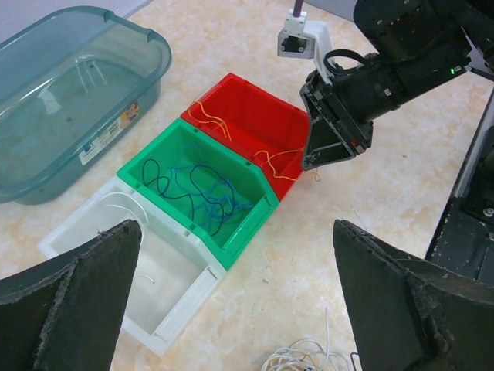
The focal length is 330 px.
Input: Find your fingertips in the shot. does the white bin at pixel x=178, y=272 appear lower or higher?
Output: In the shot, the white bin at pixel x=178, y=272 appears lower than the fingertips.
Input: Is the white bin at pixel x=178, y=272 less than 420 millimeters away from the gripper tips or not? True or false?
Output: True.
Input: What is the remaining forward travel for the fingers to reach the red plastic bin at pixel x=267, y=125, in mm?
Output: 338 millimeters ahead.
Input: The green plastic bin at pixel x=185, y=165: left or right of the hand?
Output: Hmm, left.
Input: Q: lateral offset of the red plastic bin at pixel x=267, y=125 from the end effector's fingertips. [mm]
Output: Just about 51 millimeters right.
